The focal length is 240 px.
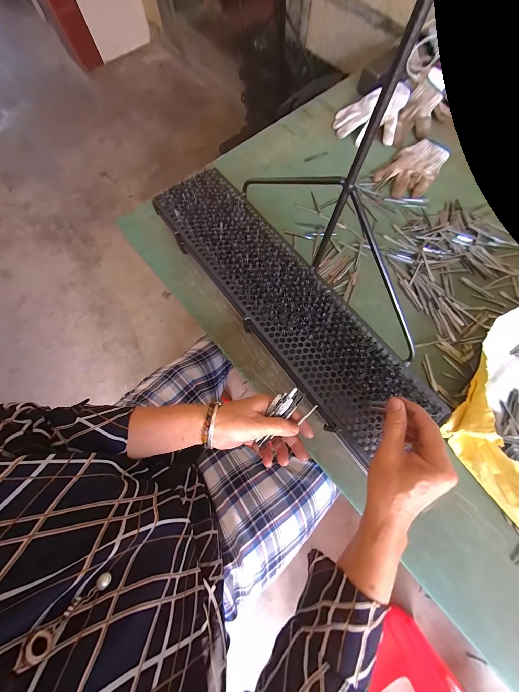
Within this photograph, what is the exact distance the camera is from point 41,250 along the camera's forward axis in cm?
122.1

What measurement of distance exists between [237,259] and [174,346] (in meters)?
0.772

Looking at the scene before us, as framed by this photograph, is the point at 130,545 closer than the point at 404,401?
Yes

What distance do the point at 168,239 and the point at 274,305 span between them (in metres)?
0.293

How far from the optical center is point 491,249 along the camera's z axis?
49.9 cm

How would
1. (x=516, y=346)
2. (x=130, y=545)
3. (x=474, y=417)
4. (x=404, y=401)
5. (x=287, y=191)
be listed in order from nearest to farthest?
(x=130, y=545) → (x=404, y=401) → (x=474, y=417) → (x=516, y=346) → (x=287, y=191)

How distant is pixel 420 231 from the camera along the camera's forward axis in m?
0.513

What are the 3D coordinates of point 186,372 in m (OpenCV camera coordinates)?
(-0.158, 0.057, 0.512)

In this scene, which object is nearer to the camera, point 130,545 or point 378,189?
point 130,545

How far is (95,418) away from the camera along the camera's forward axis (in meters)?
0.293

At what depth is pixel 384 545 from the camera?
0.727 ft

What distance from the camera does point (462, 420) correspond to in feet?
1.163

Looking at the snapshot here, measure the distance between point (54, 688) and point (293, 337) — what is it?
0.361 metres

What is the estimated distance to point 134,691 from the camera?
16.4cm

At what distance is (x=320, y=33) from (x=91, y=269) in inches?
56.89

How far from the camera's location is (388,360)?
354mm

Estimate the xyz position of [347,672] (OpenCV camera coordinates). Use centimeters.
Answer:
(7.5, 27.9, 20.1)

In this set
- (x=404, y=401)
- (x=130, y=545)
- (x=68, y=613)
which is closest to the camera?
(x=68, y=613)

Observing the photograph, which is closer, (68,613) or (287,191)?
(68,613)

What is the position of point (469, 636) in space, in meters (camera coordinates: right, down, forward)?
(0.288, 0.399, 0.323)

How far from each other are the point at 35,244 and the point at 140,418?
4.947 ft

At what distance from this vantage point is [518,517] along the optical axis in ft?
1.097

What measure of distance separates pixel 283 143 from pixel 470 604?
0.934 meters
